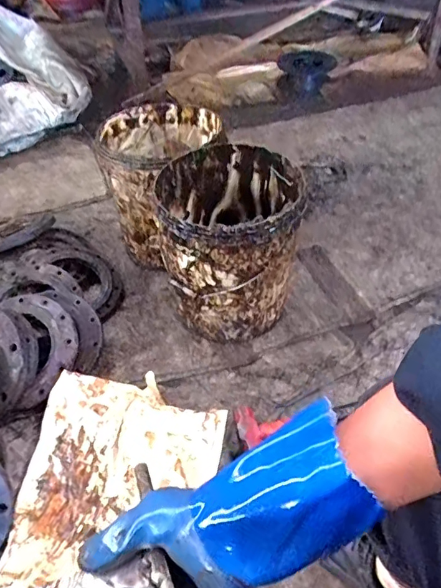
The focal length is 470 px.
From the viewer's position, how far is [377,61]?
1648 mm

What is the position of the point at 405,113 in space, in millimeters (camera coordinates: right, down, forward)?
(543, -530, 1388)

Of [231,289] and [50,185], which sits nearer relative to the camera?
[231,289]

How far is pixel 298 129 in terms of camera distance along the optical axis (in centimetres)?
151.8

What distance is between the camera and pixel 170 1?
6.643 feet

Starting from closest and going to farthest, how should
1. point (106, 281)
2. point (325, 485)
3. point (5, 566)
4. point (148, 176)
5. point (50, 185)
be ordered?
point (325, 485)
point (5, 566)
point (148, 176)
point (106, 281)
point (50, 185)

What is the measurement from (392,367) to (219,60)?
161.9 centimetres

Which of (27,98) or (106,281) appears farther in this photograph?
(27,98)

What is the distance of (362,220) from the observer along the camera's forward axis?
4.044 feet

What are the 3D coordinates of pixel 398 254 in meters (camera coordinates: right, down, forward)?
(0.432, -0.096, 1.149)

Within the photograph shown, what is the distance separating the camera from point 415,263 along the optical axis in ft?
3.706

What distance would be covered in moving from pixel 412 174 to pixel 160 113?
70.2 cm

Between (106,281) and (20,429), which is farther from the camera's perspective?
(106,281)

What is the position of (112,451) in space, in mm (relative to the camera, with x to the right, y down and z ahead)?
(-187, 272, 816)

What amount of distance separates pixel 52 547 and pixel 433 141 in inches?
54.03

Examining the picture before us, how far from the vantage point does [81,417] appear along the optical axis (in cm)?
86.0

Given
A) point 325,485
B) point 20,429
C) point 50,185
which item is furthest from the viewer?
point 50,185

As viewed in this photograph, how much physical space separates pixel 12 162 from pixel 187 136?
2.417ft

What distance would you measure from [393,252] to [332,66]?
0.859m

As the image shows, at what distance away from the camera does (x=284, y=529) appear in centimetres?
30.0

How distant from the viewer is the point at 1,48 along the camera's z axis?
2143 millimetres

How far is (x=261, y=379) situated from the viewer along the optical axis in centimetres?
95.0

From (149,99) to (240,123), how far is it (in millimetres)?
385
